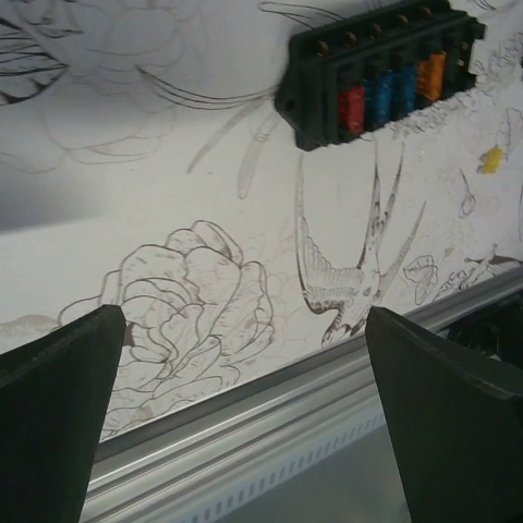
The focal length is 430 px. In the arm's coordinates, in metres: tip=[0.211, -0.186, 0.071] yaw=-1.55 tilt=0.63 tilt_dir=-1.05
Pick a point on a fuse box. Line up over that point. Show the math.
Fuse box: at (365, 70)
Going straight down, the gripper lands at: (157, 234)
Offset right in the picture ≈ 0.088 m
Offset up in the picture ≈ 0.066 m
Picture right, in the arm's axes = (cos(yaw), sin(yaw)) = (cos(-1.55), sin(-1.55)) = (0.021, -1.000)
Picture up, in the arm's axes = (-sin(yaw), cos(yaw)) = (1.000, 0.021)
Move = offset right × picture right + offset up × picture up = 0.088 × (0.021, -1.000) + 0.066 × (1.000, 0.021) = (0.068, -0.087) m
Goal = tip + move = (0.211, -0.186) + (0.068, -0.087) = (0.279, -0.273) m
Length of the move = √(0.068² + (-0.087)²) = 0.110 m
Lined up already (within 0.02 m)? 0.110 ≥ 0.02, so no
